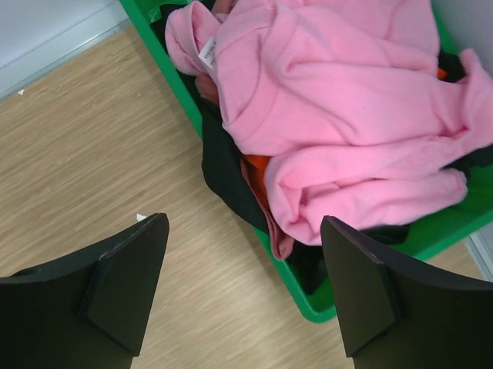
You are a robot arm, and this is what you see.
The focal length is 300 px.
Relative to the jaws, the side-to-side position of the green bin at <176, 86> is 2 in left.
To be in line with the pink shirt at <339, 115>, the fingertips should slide 3 in right.
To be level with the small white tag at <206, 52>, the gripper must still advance 6 in.
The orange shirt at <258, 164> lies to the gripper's right.
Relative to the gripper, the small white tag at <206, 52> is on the left.
